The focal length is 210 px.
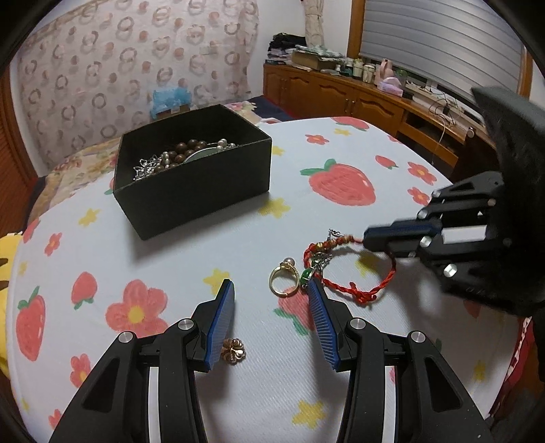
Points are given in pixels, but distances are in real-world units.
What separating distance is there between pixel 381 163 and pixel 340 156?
0.06m

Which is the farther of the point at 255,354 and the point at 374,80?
the point at 374,80

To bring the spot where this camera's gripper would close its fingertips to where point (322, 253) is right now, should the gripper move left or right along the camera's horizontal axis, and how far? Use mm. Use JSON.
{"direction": "right", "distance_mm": 38}

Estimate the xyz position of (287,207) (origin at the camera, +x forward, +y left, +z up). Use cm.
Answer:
(18.8, -1.3, 2.2)

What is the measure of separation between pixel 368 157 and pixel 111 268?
32.9cm

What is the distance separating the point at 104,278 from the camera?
13.0 cm

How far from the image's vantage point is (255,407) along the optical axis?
0.288 ft

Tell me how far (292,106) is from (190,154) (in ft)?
6.12

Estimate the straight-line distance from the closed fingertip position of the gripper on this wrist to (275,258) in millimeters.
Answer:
28

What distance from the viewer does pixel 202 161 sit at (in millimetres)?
138

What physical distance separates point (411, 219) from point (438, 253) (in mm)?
40

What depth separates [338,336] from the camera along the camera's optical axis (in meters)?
0.07

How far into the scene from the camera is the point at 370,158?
0.26 meters

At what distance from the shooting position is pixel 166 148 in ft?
0.72

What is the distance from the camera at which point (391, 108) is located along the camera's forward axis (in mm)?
947

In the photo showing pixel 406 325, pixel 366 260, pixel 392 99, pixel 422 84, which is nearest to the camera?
pixel 406 325

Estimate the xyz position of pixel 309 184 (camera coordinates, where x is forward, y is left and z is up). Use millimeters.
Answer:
(211, -39, 49)

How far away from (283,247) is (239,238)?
0.04 meters

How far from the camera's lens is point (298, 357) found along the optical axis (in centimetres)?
10.9

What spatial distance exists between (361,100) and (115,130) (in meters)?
2.02

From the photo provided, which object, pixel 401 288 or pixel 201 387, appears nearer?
pixel 201 387

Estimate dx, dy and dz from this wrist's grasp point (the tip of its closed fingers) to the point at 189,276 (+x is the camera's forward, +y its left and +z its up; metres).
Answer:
(0.009, 0.059, 0.003)

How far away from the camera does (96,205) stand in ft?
0.60

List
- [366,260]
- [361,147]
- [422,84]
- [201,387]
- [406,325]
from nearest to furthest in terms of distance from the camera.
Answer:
[201,387] → [406,325] → [366,260] → [361,147] → [422,84]

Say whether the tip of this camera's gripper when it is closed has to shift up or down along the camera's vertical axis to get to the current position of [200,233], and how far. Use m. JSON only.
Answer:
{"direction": "up", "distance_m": 0.033}

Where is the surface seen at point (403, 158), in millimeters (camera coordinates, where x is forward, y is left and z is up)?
(276, -212, 118)

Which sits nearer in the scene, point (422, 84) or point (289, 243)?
point (289, 243)
